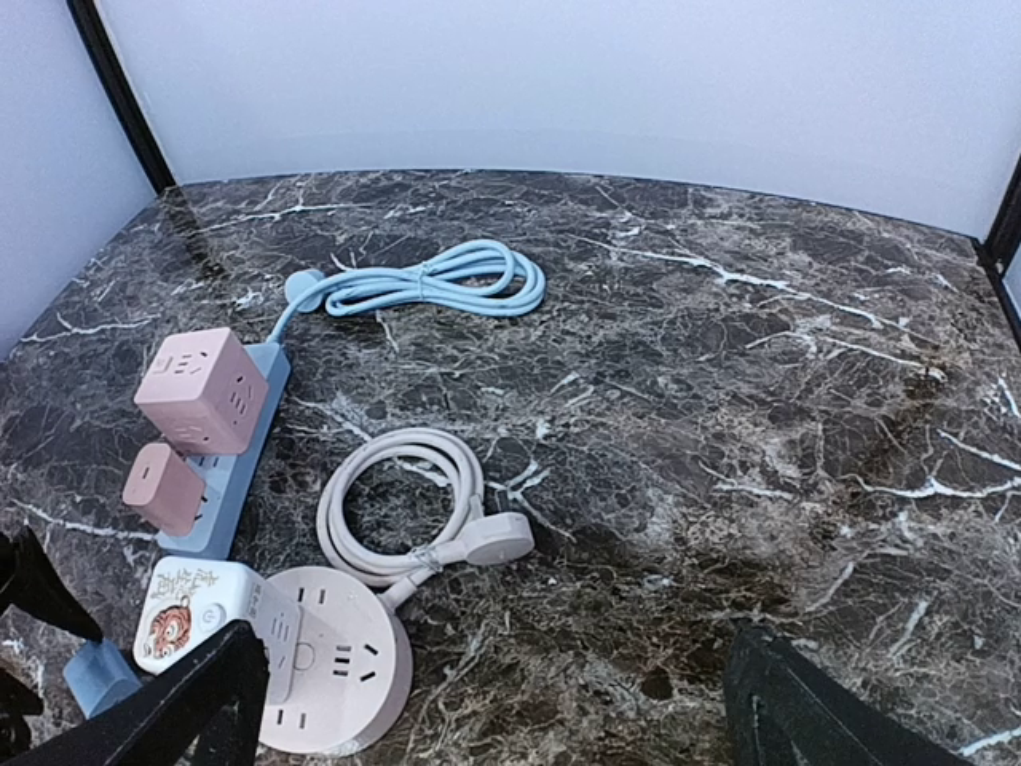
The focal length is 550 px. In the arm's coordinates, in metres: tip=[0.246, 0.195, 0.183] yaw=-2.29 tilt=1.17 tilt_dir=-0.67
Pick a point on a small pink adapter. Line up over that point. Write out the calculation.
Small pink adapter: pixel (165, 487)
Going straight down, the gripper lands at: (546, 735)
Error right in the image: about -0.209 m
Error up in the image: about 0.115 m
Image right, in the arm's axes = (cos(yaw), sin(yaw)) = (cos(-2.29), sin(-2.29)) = (-0.659, -0.752)
Image up, in the arm's axes = (-sin(yaw), cos(yaw)) = (0.752, -0.659)
Move = error right * image right + error up * image up = -0.209 * (-0.659, -0.752) + 0.115 * (0.752, -0.659) = (0.224, 0.081) m
Target = tip + move = (0.246, 0.195) + (0.224, 0.081) = (0.470, 0.276) m
Distance to move = sqrt(0.224^2 + 0.081^2) = 0.238 m
Lined up before moving (within 0.02 m)? 0.238 >= 0.02, so no
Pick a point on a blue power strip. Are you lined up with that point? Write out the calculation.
Blue power strip: pixel (225, 463)
Going straight down, the gripper lands at: (546, 735)
Error right in the image: about -0.197 m
Error up in the image: about 0.154 m
Image right, in the arm's axes = (cos(yaw), sin(yaw)) = (cos(-2.29), sin(-2.29)) = (-0.659, -0.752)
Image up, in the arm's axes = (-sin(yaw), cos(yaw)) = (0.752, -0.659)
Move = error right * image right + error up * image up = -0.197 * (-0.659, -0.752) + 0.154 * (0.752, -0.659) = (0.246, 0.047) m
Target = tip + move = (0.246, 0.195) + (0.246, 0.047) = (0.492, 0.242) m
Distance to move = sqrt(0.246^2 + 0.047^2) = 0.250 m
Lined up (within 0.02 m)? 0.250 >= 0.02, so no
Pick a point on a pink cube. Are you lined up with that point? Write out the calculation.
Pink cube: pixel (200, 388)
Going straight down, the gripper lands at: (546, 735)
Error right in the image: about -0.186 m
Error up in the image: about 0.167 m
Image right, in the arm's axes = (cos(yaw), sin(yaw)) = (cos(-2.29), sin(-2.29)) = (-0.659, -0.752)
Image up, in the arm's axes = (-sin(yaw), cos(yaw)) = (0.752, -0.659)
Move = error right * image right + error up * image up = -0.186 * (-0.659, -0.752) + 0.167 * (0.752, -0.659) = (0.248, 0.030) m
Target = tip + move = (0.246, 0.195) + (0.248, 0.030) = (0.494, 0.225) m
Distance to move = sqrt(0.248^2 + 0.030^2) = 0.250 m
Lined up (within 0.02 m)? 0.250 >= 0.02, so no
